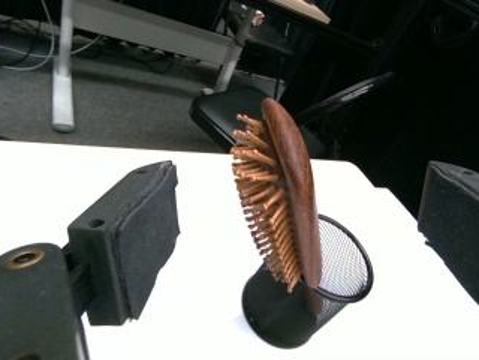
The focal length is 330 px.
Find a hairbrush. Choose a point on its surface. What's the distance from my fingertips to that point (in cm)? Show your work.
Where the fingertips would meet: pixel (307, 185), depth ≈ 11.2 cm
Hairbrush: pixel (270, 164), depth ≈ 16.8 cm
Ahead = object depth - fingertip depth = 16.8 - 11.2 = 5.6 cm
Right of the fingertips ≈ -1.4 cm
Down from the fingertips ≈ -1.0 cm
Total distance = √(ahead² + right² + down²) = √(5.6² + (-1.4)² + (-1.0)²) = 5.9 cm
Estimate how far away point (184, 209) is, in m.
0.374
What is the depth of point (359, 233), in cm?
49.8
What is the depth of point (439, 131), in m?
1.232
